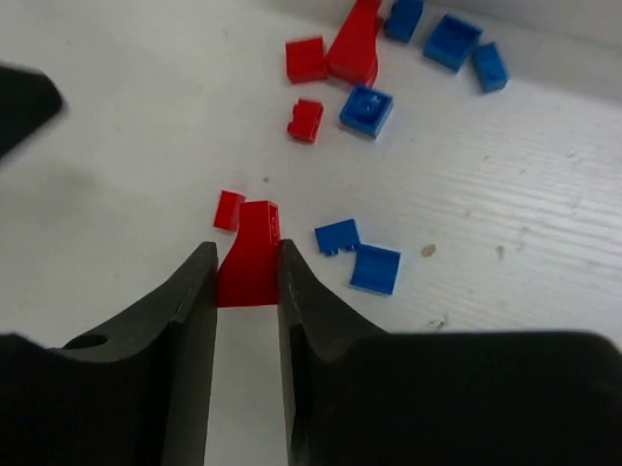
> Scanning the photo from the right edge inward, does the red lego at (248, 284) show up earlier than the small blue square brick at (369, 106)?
No
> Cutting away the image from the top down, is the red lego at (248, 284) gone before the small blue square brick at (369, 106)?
No
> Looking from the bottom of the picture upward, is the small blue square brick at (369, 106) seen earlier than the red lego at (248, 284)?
No
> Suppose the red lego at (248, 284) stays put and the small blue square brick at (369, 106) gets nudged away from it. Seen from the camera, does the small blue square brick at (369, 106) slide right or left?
Right
